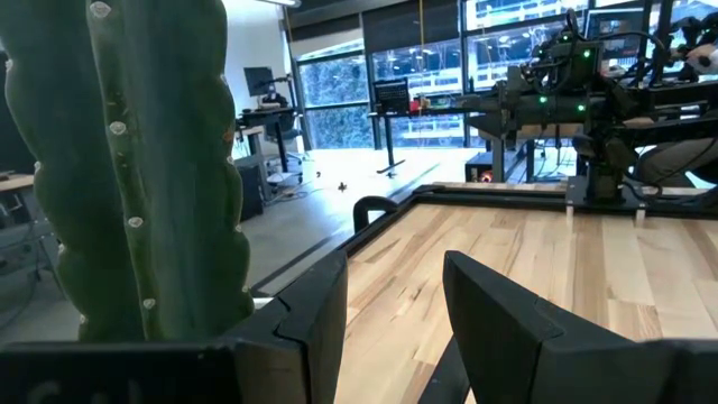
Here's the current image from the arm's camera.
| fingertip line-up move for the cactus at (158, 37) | left 75 mm and up 66 mm |
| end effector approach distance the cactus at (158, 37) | 28 mm |
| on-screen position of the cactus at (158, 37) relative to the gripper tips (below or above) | above |
